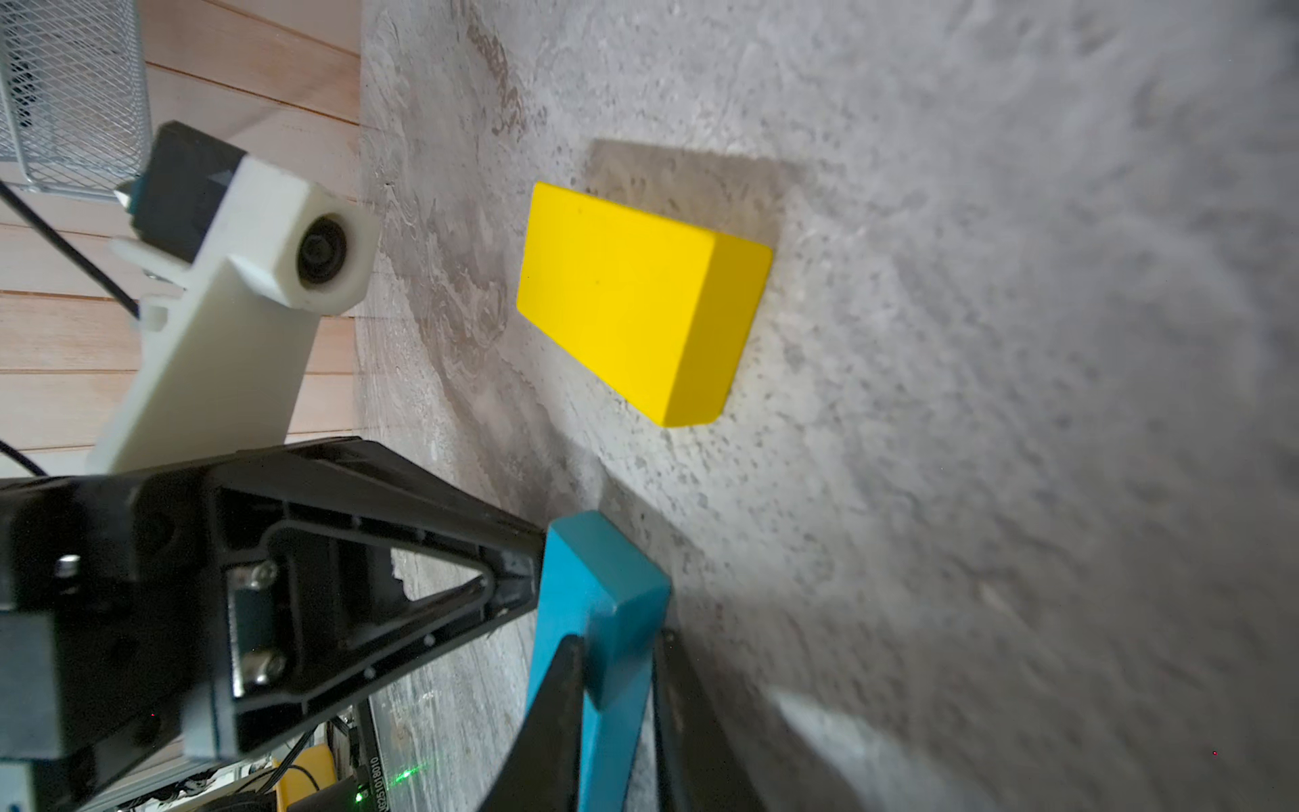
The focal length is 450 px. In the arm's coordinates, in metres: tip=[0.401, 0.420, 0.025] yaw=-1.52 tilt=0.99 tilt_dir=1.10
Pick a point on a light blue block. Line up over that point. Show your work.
Light blue block: at (606, 590)
Where the gripper would land: (626, 659)
Error right in the image ≈ 0.003 m
Error up in the image ≈ 0.017 m
Image right, in the arm's axes = (cos(yaw), sin(yaw)) = (cos(-1.52), sin(-1.52)) = (0.051, -0.999)
Image up, in the arm's axes = (-sin(yaw), cos(yaw)) = (0.999, 0.051)
Move = error right × image right + error up × image up = 0.003 × (0.051, -0.999) + 0.017 × (0.999, 0.051) = (0.017, -0.002) m
Goal = tip + move = (0.401, 0.420) + (0.017, -0.002) = (0.418, 0.418) m
Length of the move = √(0.017² + (-0.002)²) = 0.017 m
Lined up before the move (within 0.02 m)? 0.017 < 0.02, so yes
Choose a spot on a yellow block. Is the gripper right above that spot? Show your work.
Yellow block: at (643, 289)
Where the gripper would land: (626, 659)
Error right in the image ≈ 0.013 m
Error up in the image ≈ 0.068 m
Image right, in the arm's axes = (cos(yaw), sin(yaw)) = (cos(-1.52), sin(-1.52)) = (0.051, -0.999)
Image up, in the arm's axes = (-sin(yaw), cos(yaw)) = (0.999, 0.051)
Move = error right × image right + error up × image up = 0.013 × (0.051, -0.999) + 0.068 × (0.999, 0.051) = (0.069, -0.010) m
Goal = tip + move = (0.401, 0.420) + (0.069, -0.010) = (0.470, 0.410) m
Length of the move = √(0.069² + (-0.010)²) = 0.070 m
Lined up (within 0.02 m)? 0.070 ≥ 0.02, so no
